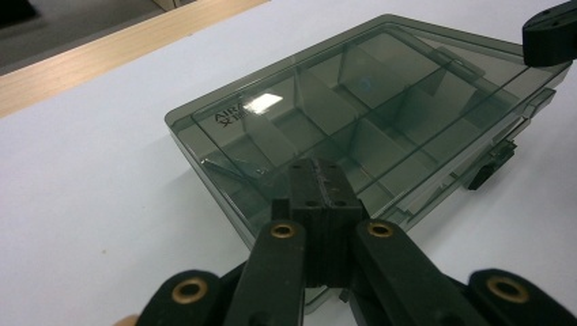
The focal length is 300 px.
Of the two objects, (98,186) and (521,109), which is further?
(98,186)

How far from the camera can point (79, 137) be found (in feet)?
0.744

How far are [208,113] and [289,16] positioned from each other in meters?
0.199

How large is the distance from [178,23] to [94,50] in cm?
9.8

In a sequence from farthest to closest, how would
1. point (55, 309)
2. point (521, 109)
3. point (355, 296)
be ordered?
point (521, 109)
point (55, 309)
point (355, 296)

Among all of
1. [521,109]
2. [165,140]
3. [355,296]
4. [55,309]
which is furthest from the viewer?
[165,140]

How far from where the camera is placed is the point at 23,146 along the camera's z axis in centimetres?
22.2

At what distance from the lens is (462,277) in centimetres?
16.8

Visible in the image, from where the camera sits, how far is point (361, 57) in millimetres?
225

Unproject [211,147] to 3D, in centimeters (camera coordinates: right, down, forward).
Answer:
(-4.4, -0.9, 17.0)

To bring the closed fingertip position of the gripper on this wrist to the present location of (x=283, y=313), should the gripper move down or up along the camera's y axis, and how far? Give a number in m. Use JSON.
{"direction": "down", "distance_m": 0.018}

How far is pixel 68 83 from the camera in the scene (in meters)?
0.292

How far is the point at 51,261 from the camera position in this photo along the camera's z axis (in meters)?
0.172

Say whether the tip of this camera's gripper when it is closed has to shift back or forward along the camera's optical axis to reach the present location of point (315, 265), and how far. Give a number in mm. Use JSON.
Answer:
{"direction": "back", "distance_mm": 33}

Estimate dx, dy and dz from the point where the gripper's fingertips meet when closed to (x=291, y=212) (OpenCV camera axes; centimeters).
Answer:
(-0.9, 0.7, -3.4)

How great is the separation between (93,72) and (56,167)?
0.137 m

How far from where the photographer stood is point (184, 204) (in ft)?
0.638

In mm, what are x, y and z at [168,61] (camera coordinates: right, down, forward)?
(-113, -96, 279)

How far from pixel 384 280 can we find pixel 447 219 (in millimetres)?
160

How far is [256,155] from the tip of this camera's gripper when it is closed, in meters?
0.063

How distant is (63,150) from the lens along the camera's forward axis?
22.0 cm

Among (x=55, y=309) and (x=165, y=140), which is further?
(x=165, y=140)

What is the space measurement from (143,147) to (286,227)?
0.186 meters

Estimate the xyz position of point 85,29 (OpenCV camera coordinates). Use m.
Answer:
(-1.019, -0.675, 1.473)

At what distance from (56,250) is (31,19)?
6.420 ft

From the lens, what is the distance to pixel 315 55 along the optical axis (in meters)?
0.221
